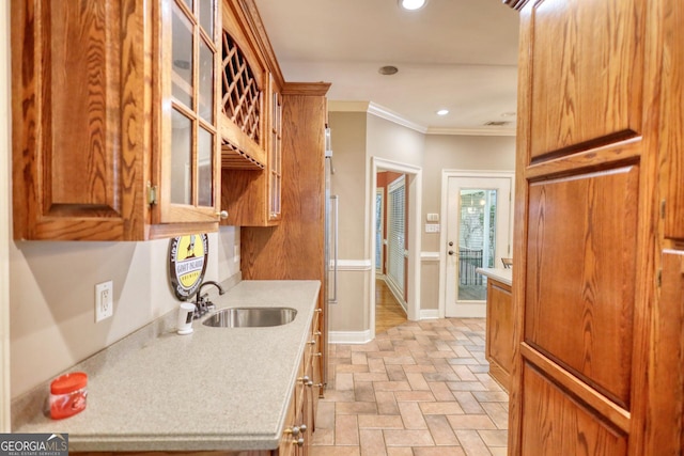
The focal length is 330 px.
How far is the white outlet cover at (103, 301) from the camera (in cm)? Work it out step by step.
Endpoints: (104, 282), (103, 320)
Actual size ≈ 12.8 cm
Size in pixels = sqrt((104 - 103)^2 + (320 - 282)^2) = 38 px
Distance = focal length * actual size / size in pixels = 330 * 12.8 / 38 = 111.2 cm
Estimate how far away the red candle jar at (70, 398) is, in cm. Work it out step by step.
Endpoints: (67, 373), (67, 418)
Actual size ≈ 11.6 cm
Size in pixels = 418 - 373 = 45 px
Distance = focal length * actual size / size in pixels = 330 * 11.6 / 45 = 85.1 cm
